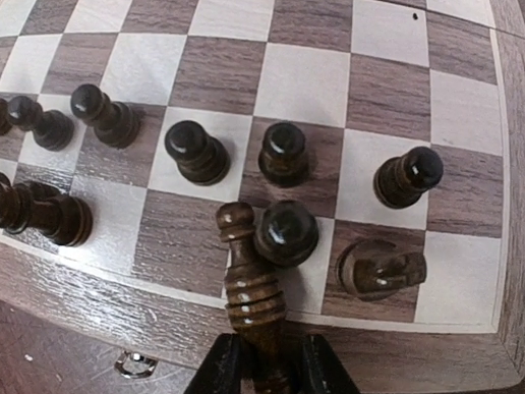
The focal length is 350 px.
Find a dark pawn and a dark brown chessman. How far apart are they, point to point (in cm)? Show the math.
Dark pawn: at (114, 122), depth: about 10.3 cm
Dark brown chessman: at (256, 311), depth: about 8.5 cm
Offset in the image plane: about 7.0 cm
Depth offset = 10.3 - 8.5 = 1.8 cm
Total distance = sqrt(offset in the image plane^2 + depth offset^2) = sqrt(7.0^2 + 1.8^2) = 7.2 cm
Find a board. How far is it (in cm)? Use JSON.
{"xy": [354, 34], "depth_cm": 12.0}
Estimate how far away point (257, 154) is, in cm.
11.0
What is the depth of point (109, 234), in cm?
10.6
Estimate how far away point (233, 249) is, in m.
0.093
